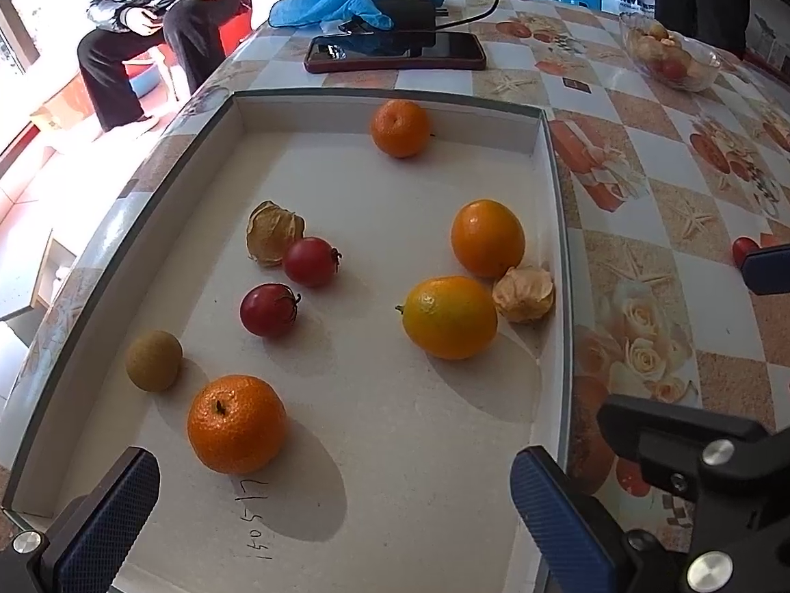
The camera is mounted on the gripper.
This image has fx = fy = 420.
(1) Depth of the mandarin seen at (235, 418) from the viewer?
A) 0.243 m
B) 0.138 m
C) 0.427 m
D) 0.751 m
Solution: B
(2) Determine the physical width of the tiny red tomato seen at (269, 307).
A) 0.039 m
B) 0.024 m
Solution: B
